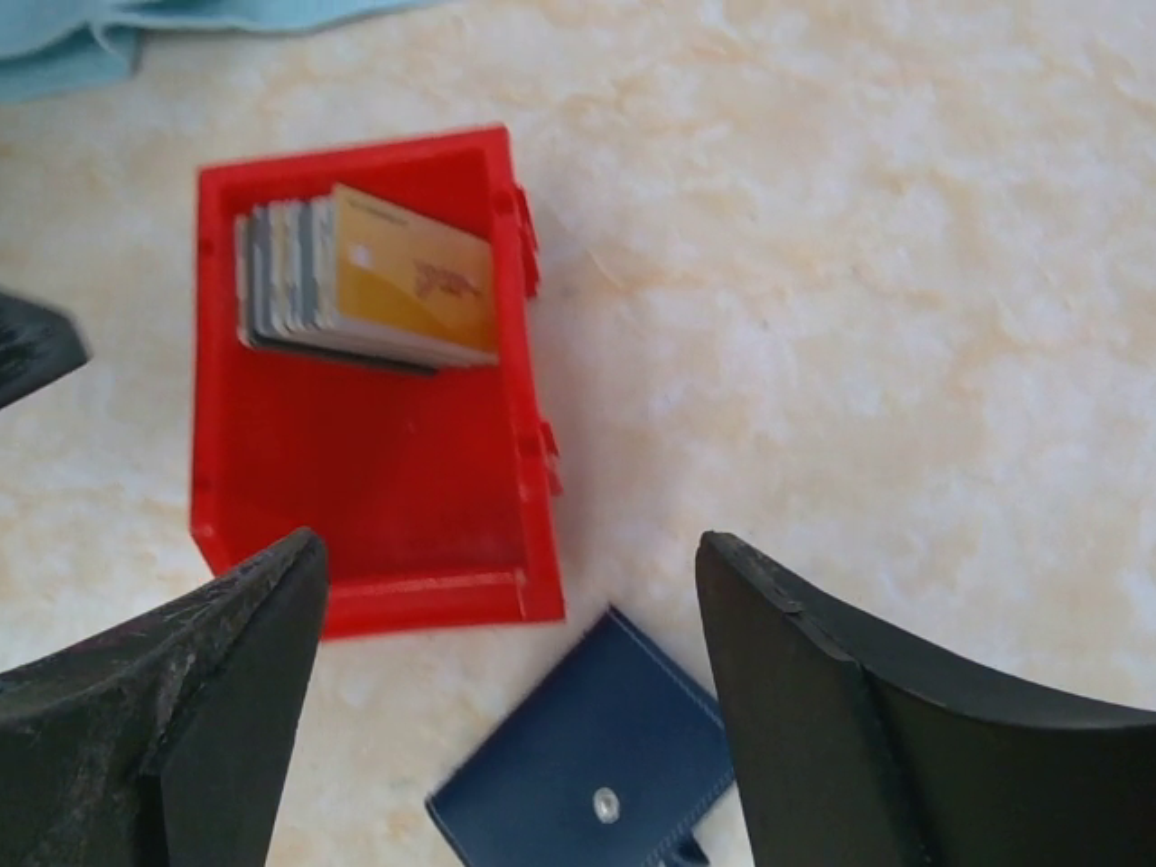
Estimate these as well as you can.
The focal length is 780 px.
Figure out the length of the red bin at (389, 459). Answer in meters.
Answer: 0.180 meters.
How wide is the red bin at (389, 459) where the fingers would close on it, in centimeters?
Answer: 11.8 centimeters.
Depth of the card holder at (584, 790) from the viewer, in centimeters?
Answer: 27.6 centimeters.
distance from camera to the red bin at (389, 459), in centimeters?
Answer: 33.9 centimeters.
